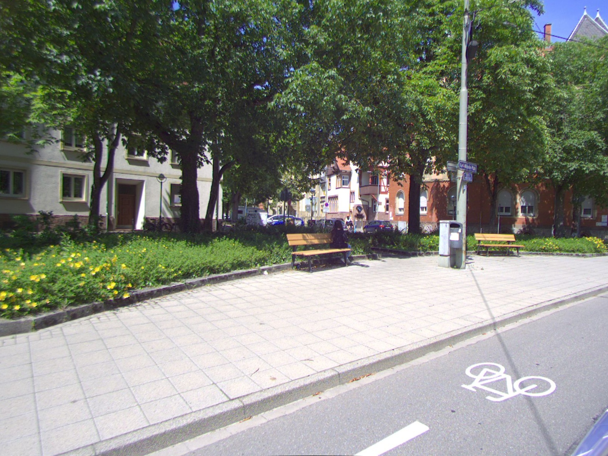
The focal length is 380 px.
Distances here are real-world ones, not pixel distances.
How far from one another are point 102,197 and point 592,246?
27.5 meters

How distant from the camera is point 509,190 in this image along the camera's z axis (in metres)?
35.1

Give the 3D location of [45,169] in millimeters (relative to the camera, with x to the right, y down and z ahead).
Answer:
(-15033, -3299, 22419)

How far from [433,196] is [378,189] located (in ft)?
36.9

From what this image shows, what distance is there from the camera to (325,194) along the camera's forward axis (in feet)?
221

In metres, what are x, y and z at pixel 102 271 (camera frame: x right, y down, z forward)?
(-2.80, 0.58, 5.35)

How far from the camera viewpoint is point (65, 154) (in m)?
23.2

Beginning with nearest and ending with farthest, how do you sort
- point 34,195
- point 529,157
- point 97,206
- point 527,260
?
1. point 527,260
2. point 529,157
3. point 34,195
4. point 97,206

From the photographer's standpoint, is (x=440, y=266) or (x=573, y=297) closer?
(x=573, y=297)

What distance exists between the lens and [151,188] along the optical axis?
27.0 metres

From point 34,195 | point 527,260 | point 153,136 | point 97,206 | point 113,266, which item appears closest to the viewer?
point 113,266

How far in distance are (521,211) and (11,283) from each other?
38.5 meters

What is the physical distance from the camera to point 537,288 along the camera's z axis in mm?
7967

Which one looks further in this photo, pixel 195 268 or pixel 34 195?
pixel 34 195

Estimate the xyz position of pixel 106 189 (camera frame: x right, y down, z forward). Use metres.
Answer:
(-12.78, -2.44, 24.84)

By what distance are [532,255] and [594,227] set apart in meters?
24.3

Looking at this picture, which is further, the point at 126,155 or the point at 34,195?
the point at 126,155

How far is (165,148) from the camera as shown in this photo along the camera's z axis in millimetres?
12016

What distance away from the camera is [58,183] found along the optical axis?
2296 centimetres

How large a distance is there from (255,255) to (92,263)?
358 cm

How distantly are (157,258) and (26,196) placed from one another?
66.4ft

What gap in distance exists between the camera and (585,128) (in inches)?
741

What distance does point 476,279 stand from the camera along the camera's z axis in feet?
28.9
